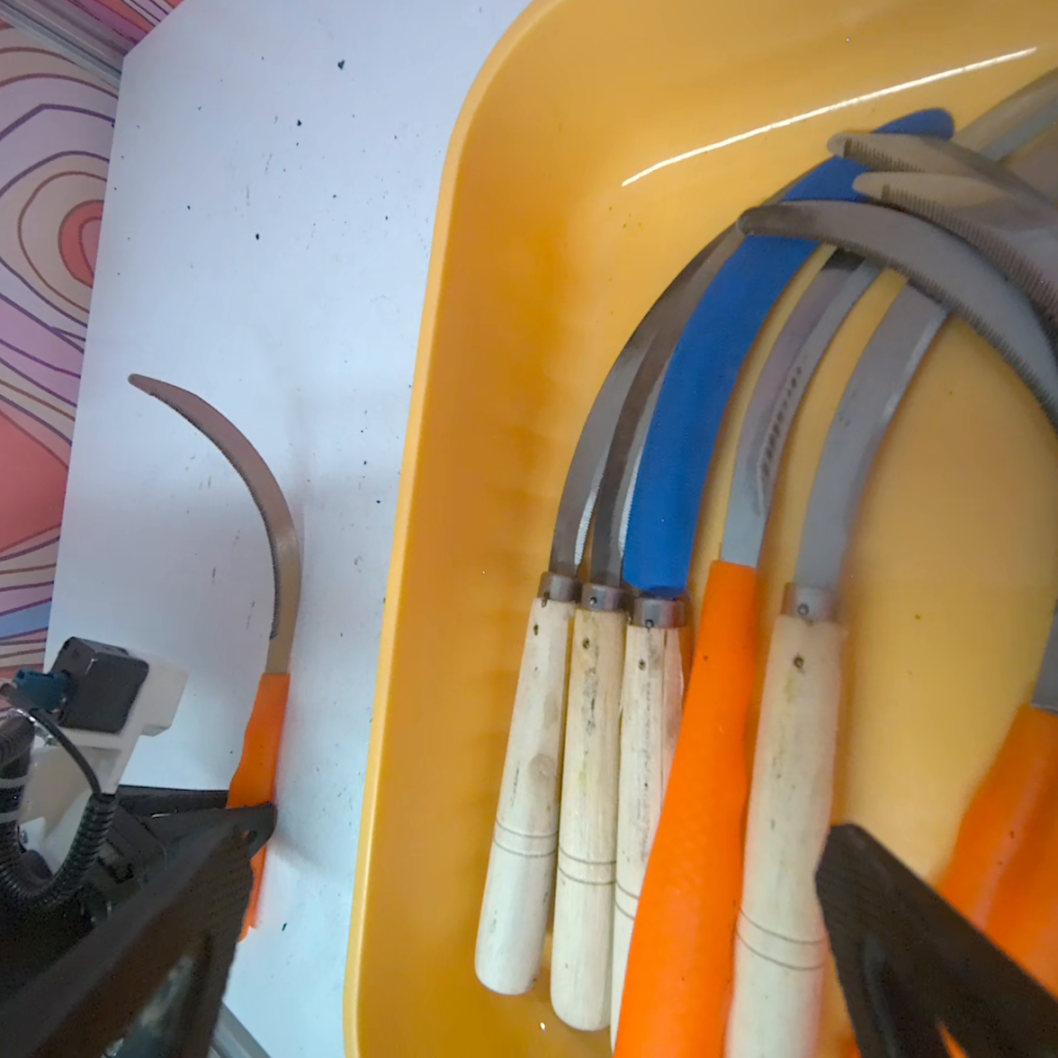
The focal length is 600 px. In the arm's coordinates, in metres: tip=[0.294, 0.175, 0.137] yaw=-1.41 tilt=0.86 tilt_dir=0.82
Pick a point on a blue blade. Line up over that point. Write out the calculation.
Blue blade: at (750, 283)
Spot straight below the gripper: (744, 759)
Offset right in the picture ≈ 0.007 m
Offset up in the picture ≈ 0.142 m
Picture right, in the arm's axes = (cos(yaw), sin(yaw)) = (cos(-1.41), sin(-1.41)) = (0.160, -0.987)
Picture up, in the arm's axes = (-sin(yaw), cos(yaw)) = (0.987, 0.160)
Move = offset right × picture right + offset up × picture up = 0.007 × (0.160, -0.987) + 0.142 × (0.987, 0.160) = (0.141, 0.016) m
Target = tip + move = (0.294, 0.175) + (0.141, 0.016) = (0.435, 0.191) m
Distance to move = √(0.141² + 0.016²) = 0.142 m
Lined up before the move (within 0.02 m)? 0.142 ≥ 0.02, so no
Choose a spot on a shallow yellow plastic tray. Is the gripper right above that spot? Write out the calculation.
Shallow yellow plastic tray: at (660, 96)
Spot straight below the gripper: (744, 759)
Offset right in the picture ≈ -0.014 m
Offset up in the picture ≈ 0.206 m
Picture right, in the arm's axes = (cos(yaw), sin(yaw)) = (cos(-1.41), sin(-1.41)) = (0.160, -0.987)
Picture up, in the arm's axes = (-sin(yaw), cos(yaw)) = (0.987, 0.160)
Move = offset right × picture right + offset up × picture up = -0.014 × (0.160, -0.987) + 0.206 × (0.987, 0.160) = (0.201, 0.047) m
Target = tip + move = (0.294, 0.175) + (0.201, 0.047) = (0.495, 0.222) m
Distance to move = √(0.201² + 0.047²) = 0.206 m
Lined up (within 0.02 m)? 0.206 ≥ 0.02, so no
